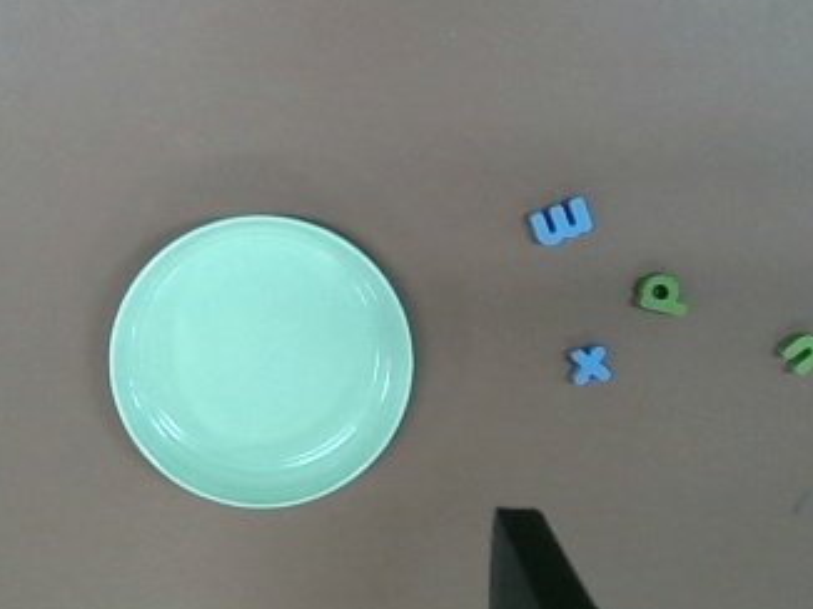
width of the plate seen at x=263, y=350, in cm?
about 19.9 cm

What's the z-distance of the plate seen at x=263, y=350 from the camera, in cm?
about 65.7 cm

